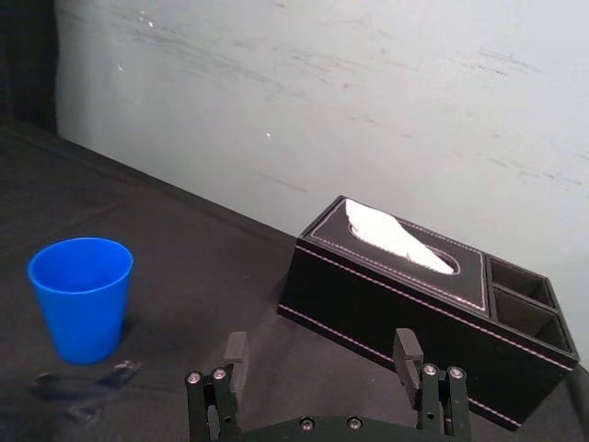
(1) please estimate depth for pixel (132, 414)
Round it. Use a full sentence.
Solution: Pixel (132, 414) appears at a camera distance of 25 cm.
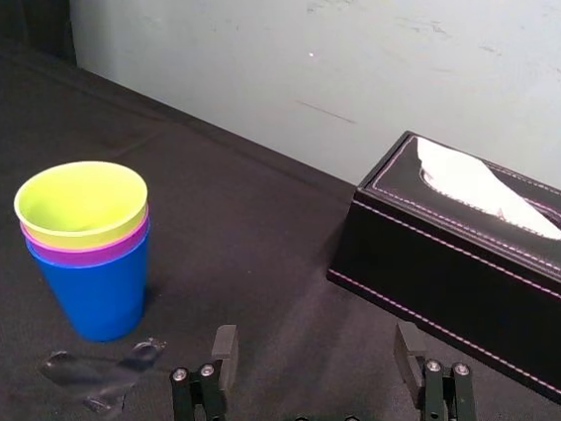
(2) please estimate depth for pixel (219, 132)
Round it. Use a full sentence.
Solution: Pixel (219, 132) appears at a camera distance of 49 cm.
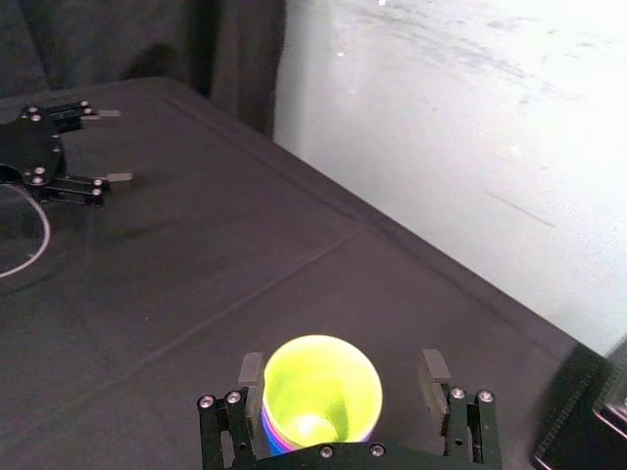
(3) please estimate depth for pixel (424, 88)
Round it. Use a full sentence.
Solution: Pixel (424, 88) appears at a camera distance of 68 cm.
